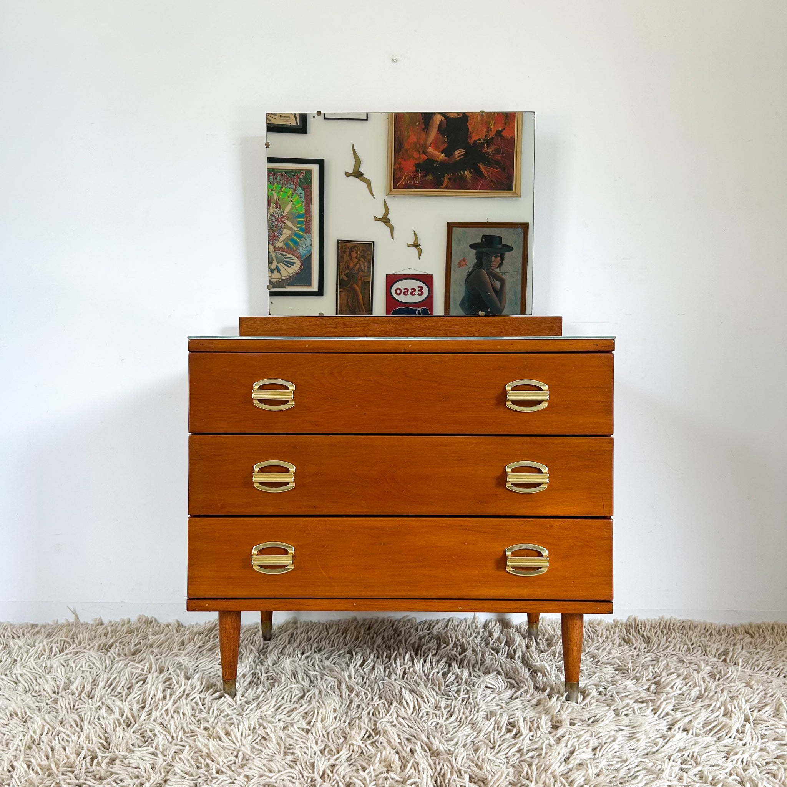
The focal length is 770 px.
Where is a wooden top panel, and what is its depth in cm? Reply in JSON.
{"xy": [403, 346], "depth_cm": 162.6}
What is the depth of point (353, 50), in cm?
205.2
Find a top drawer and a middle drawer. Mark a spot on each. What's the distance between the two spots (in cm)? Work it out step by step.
Top drawer: pixel (400, 394), depth ~ 162.8 cm
Middle drawer: pixel (400, 475), depth ~ 163.6 cm
Offset in the image plane ~ 17.3 cm
Depth offset = 163.6 - 162.8 = 0.8 cm
Distance = sqrt(offset in the image plane**2 + depth offset**2) = sqrt(17.3**2 + 0.8**2) = 17.3 cm
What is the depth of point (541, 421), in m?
1.625
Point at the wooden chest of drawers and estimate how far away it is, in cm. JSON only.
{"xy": [401, 471], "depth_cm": 163.6}
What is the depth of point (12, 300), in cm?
210.8
